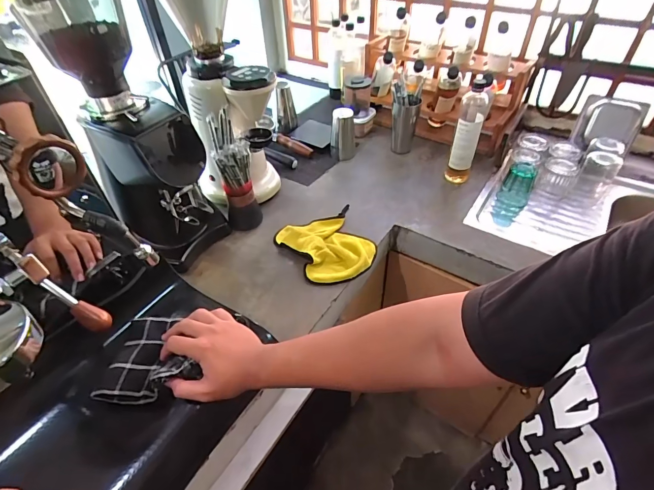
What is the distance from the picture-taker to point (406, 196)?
3.401ft

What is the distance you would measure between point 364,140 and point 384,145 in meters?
0.07

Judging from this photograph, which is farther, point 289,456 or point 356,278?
point 289,456

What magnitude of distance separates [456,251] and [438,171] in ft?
1.00

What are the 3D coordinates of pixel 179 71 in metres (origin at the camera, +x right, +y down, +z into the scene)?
(-0.654, -0.770, 1.625)

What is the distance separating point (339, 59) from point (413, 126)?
42.6 centimetres

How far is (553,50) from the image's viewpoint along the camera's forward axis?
111.6 cm

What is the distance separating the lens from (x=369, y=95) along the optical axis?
4.177 feet

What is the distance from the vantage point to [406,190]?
3.452 ft

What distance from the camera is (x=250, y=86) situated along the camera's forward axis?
0.77 meters

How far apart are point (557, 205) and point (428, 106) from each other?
1.779 feet

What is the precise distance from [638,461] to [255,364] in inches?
14.64

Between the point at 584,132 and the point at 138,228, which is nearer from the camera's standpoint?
the point at 138,228

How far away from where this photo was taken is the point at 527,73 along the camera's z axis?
113.5 cm

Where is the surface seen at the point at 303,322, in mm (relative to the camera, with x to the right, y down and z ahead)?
(-48, 157, 744)

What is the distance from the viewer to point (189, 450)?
480 mm

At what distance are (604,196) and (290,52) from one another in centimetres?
128.9

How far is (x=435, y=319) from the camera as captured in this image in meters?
0.39

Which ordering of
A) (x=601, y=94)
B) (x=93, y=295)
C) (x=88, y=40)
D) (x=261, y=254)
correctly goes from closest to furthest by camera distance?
(x=93, y=295)
(x=88, y=40)
(x=261, y=254)
(x=601, y=94)

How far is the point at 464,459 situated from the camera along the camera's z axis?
126.0 cm

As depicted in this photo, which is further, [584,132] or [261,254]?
[584,132]

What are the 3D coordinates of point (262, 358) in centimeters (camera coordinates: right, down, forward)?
(-8.3, 14.6, 47.0)

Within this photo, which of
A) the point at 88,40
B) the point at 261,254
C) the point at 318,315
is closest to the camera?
the point at 88,40
